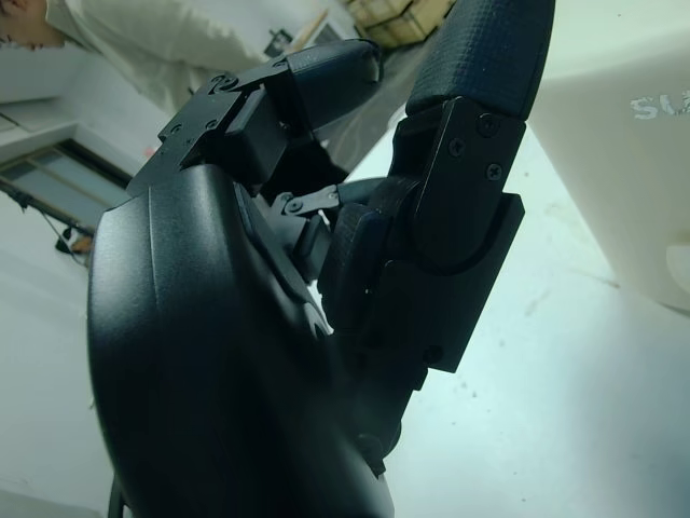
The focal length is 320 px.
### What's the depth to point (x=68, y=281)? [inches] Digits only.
99.7

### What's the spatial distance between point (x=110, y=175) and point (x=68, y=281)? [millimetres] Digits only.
2210

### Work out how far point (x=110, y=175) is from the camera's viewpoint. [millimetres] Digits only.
4177

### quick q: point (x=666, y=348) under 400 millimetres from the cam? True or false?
true

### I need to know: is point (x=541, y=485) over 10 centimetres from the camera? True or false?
true

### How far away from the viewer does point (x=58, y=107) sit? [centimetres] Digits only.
387.0

